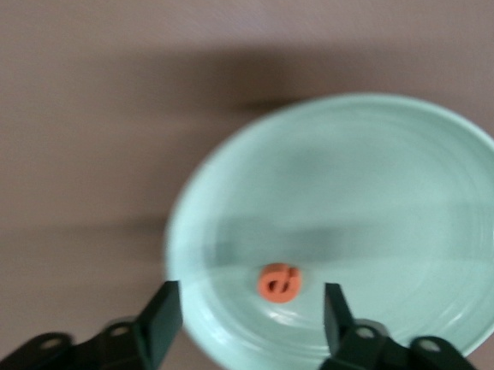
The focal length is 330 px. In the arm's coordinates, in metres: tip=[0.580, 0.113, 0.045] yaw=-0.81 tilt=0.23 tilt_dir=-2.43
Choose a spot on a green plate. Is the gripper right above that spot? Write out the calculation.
Green plate: at (411, 167)
Where the gripper would land: (258, 252)
Error right in the picture ≈ 0.086 m
Error up in the picture ≈ 0.055 m
Picture right, in the arm's axes = (cos(yaw), sin(yaw)) = (cos(-0.81), sin(-0.81)) = (0.689, -0.724)
Picture up, in the arm's axes = (-sin(yaw), cos(yaw)) = (0.724, 0.689)
Move = error right * picture right + error up * picture up = 0.086 * (0.689, -0.724) + 0.055 * (0.724, 0.689) = (0.099, -0.024) m
Target = tip + move = (0.580, 0.113) + (0.099, -0.024) = (0.679, 0.089) m
Length of the move = sqrt(0.099^2 + (-0.024)^2) = 0.102 m
Lined up (within 0.02 m)? 0.102 >= 0.02, so no
